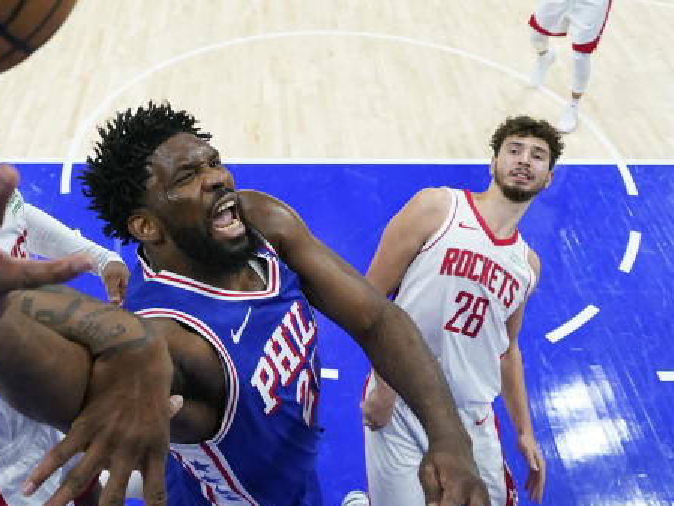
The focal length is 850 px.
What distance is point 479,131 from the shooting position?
5868 millimetres

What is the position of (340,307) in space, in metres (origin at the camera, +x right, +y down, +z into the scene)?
(0.00, 0.14, 2.38)

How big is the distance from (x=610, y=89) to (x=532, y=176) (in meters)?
3.71

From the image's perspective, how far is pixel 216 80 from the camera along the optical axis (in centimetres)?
614

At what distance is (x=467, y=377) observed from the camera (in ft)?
10.2

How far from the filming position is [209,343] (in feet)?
6.80

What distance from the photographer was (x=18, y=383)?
123cm

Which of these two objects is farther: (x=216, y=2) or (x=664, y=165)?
(x=216, y=2)

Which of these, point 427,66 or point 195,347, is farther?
point 427,66

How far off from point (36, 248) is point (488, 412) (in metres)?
1.77

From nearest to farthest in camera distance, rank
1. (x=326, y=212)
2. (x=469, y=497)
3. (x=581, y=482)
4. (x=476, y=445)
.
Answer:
(x=469, y=497)
(x=476, y=445)
(x=581, y=482)
(x=326, y=212)

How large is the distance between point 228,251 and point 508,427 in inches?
88.8

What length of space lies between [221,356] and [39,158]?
3.65 m

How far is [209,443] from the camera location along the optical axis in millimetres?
2114

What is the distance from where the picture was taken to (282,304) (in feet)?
7.50

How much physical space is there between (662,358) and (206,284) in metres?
2.94

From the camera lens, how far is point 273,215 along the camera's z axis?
2.46 m

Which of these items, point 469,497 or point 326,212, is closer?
point 469,497

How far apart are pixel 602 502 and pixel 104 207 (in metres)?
2.50

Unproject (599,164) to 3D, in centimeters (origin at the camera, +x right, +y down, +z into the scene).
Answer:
(165, -58, 571)

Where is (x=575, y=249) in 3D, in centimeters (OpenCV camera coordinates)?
(131, -3, 501)

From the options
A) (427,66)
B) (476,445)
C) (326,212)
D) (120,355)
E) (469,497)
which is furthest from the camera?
(427,66)

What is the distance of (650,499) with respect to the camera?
3.82 m
